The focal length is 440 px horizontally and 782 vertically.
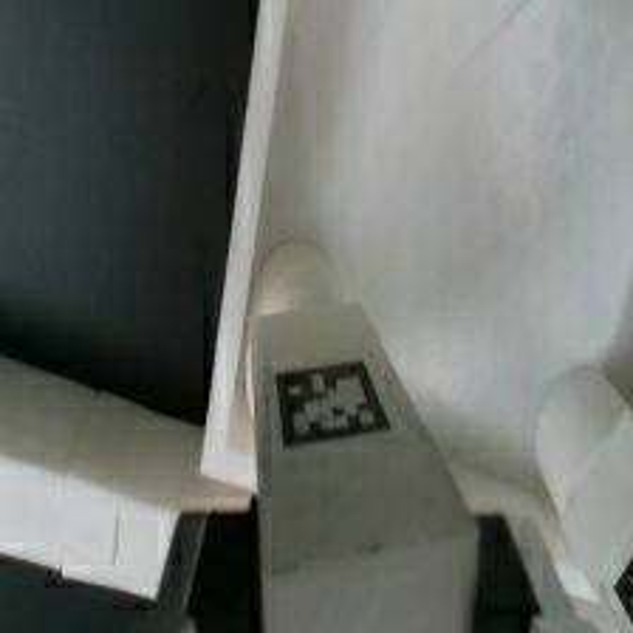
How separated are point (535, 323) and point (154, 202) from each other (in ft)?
0.450

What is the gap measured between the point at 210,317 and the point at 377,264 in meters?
0.059

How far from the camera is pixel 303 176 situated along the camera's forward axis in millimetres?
145

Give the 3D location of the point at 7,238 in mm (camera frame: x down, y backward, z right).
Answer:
(-13, -143, -100)

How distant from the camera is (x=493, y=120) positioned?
14.8 centimetres

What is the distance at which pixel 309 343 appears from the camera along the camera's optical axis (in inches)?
3.73

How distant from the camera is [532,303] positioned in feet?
0.539

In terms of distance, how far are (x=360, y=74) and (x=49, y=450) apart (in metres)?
0.115

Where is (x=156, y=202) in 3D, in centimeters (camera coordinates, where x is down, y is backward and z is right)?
(-2.0, -14.5, -5.3)

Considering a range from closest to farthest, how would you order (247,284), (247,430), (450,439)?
(247,284), (247,430), (450,439)

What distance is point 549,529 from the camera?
181mm

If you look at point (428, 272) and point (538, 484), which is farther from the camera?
point (538, 484)

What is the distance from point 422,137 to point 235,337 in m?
0.071

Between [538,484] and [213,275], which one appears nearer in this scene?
[213,275]

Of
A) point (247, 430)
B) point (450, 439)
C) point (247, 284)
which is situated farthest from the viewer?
point (450, 439)

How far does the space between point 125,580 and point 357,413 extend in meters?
0.100

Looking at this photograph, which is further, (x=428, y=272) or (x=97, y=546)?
(x=428, y=272)

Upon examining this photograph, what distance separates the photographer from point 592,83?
14.8cm

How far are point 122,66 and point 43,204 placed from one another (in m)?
0.036

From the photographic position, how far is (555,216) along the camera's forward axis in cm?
15.7

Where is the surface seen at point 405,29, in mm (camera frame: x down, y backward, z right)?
(-49, -138, 26)

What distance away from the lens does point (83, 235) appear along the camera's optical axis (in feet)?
0.475

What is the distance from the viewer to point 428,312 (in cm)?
16.1
